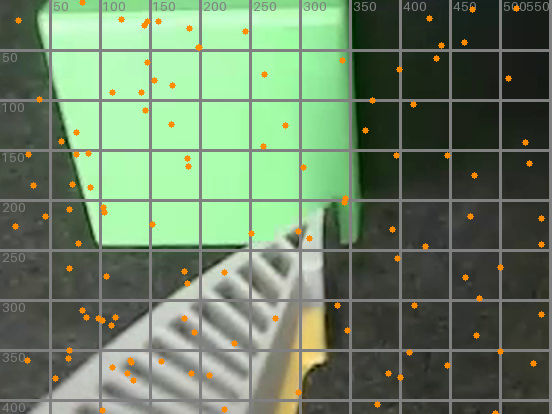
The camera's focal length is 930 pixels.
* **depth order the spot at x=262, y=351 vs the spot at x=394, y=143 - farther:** spot at x=394, y=143
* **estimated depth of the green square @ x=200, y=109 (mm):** 114
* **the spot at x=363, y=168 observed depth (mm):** 127
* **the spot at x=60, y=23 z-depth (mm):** 109
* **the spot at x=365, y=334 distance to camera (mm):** 149
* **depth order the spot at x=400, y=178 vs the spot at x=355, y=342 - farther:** spot at x=355, y=342
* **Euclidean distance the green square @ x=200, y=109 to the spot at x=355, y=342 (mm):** 54
